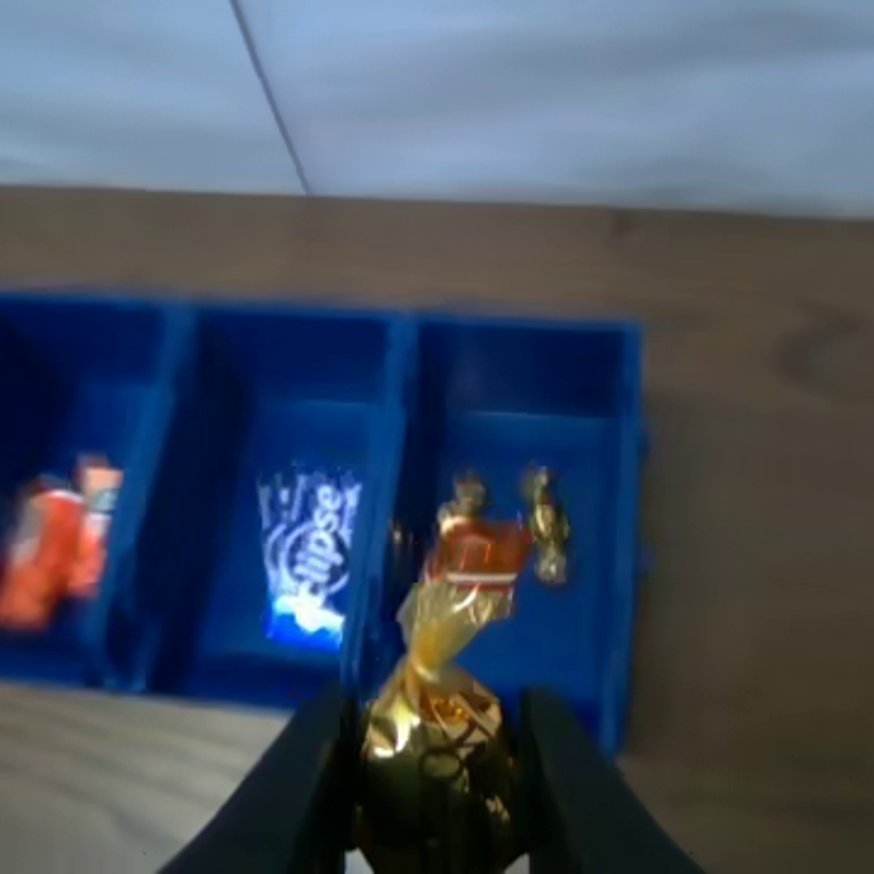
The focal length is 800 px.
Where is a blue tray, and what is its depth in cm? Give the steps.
Pixel: (217, 392)
Endpoints: (240, 702), (287, 307)
Apparent size = √((287 - 240)² + (702 - 307)²) = 398 px
Physical size ≈ 17.2 cm
Distance from the camera = focal length · physical size / apparent size = 800 · 17.2 / 398 = 34.6 cm
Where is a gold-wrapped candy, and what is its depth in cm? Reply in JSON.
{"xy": [438, 763], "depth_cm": 7.9}
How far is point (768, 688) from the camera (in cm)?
34.4
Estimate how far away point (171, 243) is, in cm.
46.7
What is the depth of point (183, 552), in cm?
34.5
